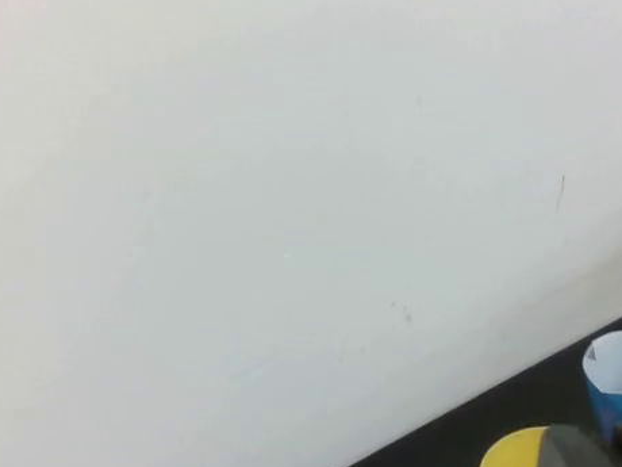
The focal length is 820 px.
**Depth of pixel (265,306) from the viewer? Tell me briefly.**
The distance from the camera to pixel (265,306) is 58.6 centimeters.

**Work out how far pixel (295,195) is from the camera's viewpoint. Tell me briefly.**
Measured from the camera, pixel (295,195) is 55.9 centimeters away.

**how far away is pixel (0,213) from the camera in this shot
Tell me briefly.**
Along the camera's viewing axis, pixel (0,213) is 47.4 centimeters out.

**Which object, pixel (115,330) or pixel (241,451), has more distance to the camera? Tell me briefly.**
Ranking pixel (115,330) and pixel (241,451) by depth, the farther comes out as pixel (241,451).

